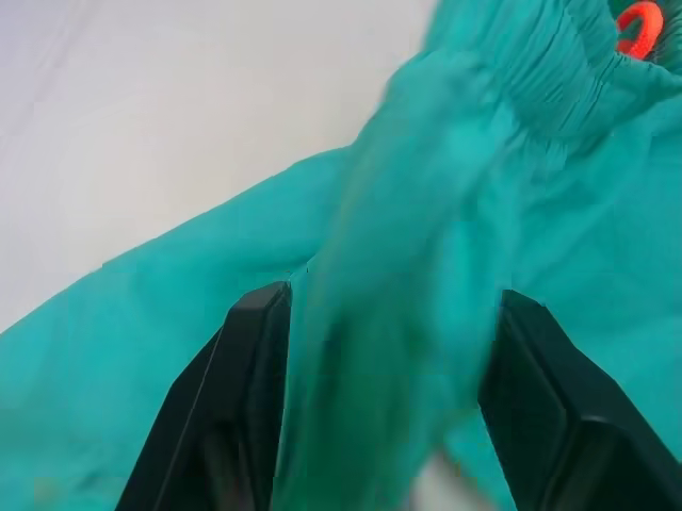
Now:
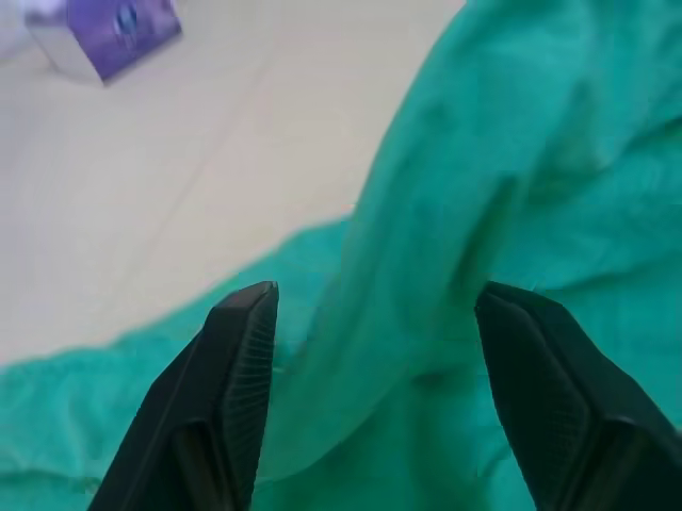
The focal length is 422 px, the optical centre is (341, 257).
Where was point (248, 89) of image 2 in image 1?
[57, 57]
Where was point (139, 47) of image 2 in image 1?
out of view
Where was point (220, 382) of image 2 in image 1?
on the gripper
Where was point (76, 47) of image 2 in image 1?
out of view
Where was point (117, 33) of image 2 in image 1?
out of view
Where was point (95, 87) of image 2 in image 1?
out of view
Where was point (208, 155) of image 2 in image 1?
[10, 142]
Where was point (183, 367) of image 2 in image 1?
on the gripper
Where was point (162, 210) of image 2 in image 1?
out of view
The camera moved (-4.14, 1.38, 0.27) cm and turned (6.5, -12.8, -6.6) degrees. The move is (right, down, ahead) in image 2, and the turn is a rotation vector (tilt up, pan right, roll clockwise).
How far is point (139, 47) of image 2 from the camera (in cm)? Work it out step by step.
In image 1: out of view, so can't triangulate
Estimated depth ≈ 45.1 cm
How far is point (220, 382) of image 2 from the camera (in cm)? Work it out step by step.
In image 1: it moves with the camera, so can't triangulate
Estimated depth ≈ 6.4 cm
